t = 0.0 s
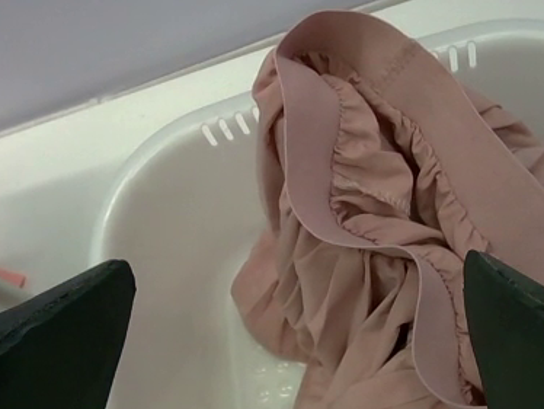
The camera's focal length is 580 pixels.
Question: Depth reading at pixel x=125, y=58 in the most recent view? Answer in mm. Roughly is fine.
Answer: 604 mm

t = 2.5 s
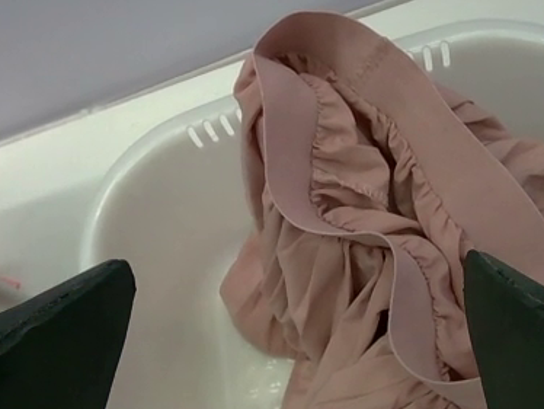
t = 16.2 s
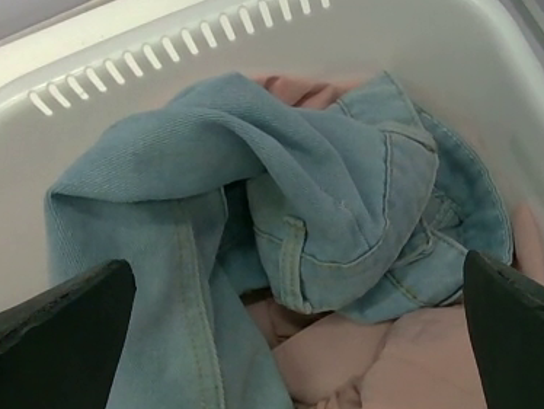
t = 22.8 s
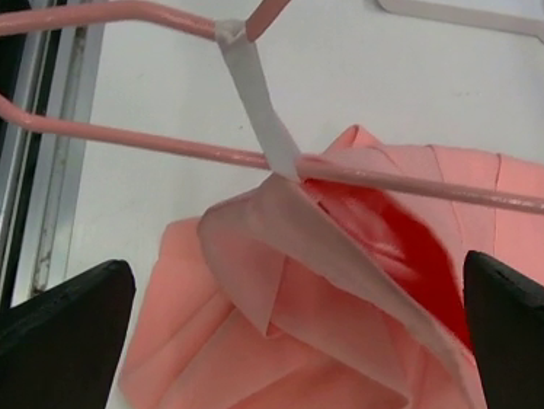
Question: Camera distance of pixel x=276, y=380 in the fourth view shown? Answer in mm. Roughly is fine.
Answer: 347 mm

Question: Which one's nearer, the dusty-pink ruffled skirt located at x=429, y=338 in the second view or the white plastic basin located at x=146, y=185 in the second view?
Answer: the dusty-pink ruffled skirt

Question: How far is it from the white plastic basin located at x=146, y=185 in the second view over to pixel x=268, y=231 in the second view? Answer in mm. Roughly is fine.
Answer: 105 mm

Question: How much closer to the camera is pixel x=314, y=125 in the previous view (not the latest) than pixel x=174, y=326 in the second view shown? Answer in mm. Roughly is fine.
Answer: 154 mm

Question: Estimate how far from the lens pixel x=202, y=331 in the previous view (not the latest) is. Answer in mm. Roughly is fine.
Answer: 257 mm

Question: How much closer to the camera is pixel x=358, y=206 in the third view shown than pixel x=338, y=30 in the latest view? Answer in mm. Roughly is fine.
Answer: 215 mm

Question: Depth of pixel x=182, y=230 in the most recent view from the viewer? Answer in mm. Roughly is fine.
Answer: 389 mm

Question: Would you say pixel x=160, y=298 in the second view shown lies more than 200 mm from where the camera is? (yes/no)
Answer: yes

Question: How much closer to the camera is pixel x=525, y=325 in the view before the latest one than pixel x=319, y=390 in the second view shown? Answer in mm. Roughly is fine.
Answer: 217 mm

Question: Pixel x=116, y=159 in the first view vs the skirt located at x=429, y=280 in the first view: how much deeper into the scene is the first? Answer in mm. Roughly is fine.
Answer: 318 mm

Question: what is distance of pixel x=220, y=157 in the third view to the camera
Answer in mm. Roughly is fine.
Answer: 236 mm

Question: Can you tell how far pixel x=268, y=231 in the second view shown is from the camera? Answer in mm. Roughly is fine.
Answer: 338 mm

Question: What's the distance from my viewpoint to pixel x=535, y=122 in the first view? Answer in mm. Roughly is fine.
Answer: 366 mm

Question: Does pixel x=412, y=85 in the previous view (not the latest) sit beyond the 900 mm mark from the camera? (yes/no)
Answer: no

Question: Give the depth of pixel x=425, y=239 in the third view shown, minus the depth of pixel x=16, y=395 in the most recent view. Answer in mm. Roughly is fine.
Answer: 217 mm

